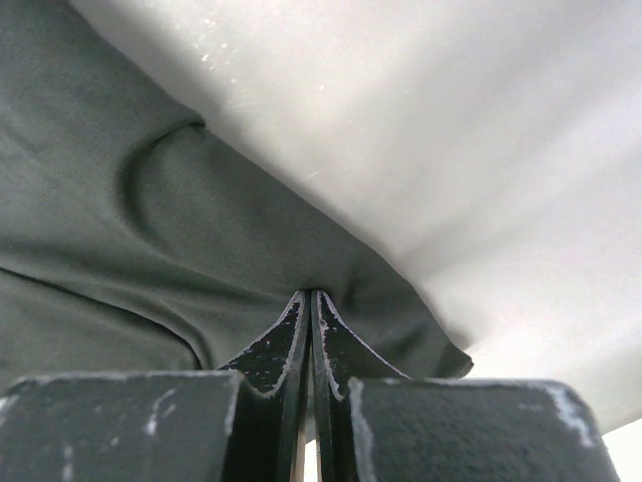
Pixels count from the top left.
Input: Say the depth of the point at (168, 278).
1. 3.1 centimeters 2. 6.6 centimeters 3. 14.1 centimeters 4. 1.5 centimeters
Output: 3
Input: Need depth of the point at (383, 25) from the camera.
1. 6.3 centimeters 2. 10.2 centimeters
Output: 2
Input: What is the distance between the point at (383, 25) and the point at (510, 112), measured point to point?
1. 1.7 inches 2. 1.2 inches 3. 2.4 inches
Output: 1
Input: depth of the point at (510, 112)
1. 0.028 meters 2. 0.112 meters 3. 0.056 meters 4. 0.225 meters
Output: 2
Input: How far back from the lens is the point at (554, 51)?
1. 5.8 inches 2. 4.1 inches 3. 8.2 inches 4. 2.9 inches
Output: 2
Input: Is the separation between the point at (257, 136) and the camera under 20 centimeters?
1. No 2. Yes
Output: 2
